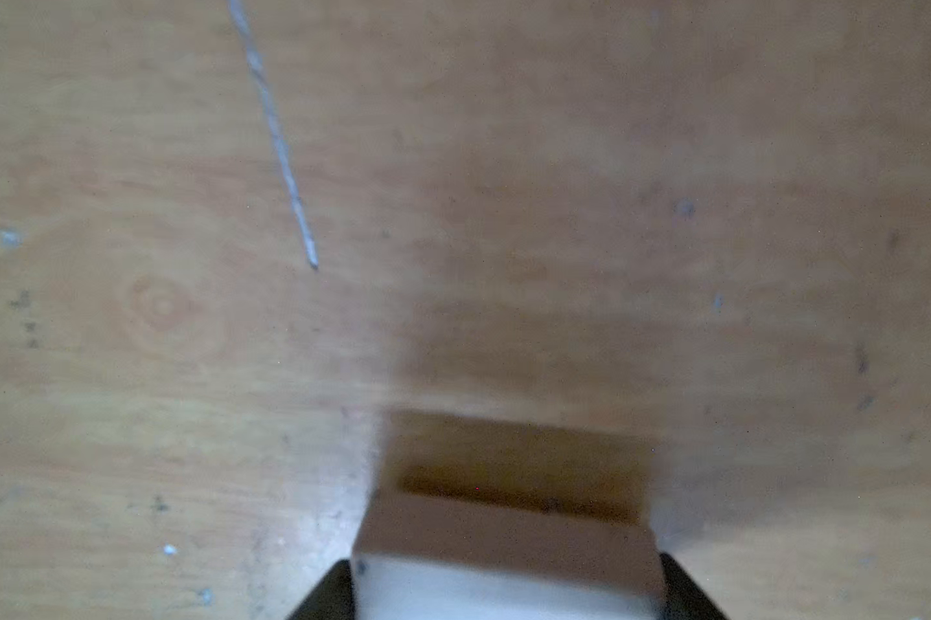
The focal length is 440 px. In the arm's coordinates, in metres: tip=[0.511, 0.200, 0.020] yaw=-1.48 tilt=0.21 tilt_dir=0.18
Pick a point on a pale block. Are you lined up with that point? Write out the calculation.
Pale block: at (503, 595)
Where the gripper would land: (494, 580)
Offset right in the picture ≈ 0.002 m
Offset up in the picture ≈ 0.009 m (measured in the arm's xy plane; from this camera angle, the point appears below the landing spot)
Picture right, in the arm's axes = (cos(yaw), sin(yaw)) = (cos(-1.48), sin(-1.48)) = (0.091, -0.996)
Picture up, in the arm's axes = (-sin(yaw), cos(yaw)) = (0.996, 0.091)
Move = offset right × picture right + offset up × picture up = 0.002 × (0.091, -0.996) + 0.009 × (0.996, 0.091) = (0.009, -0.001) m
New position = tip + move = (0.511, 0.200) + (0.009, -0.001) = (0.520, 0.199) m
Distance to move = √(0.009² + (-0.001)²) = 0.009 m
Lined up (within 0.02 m)? 0.009 < 0.02, so yes
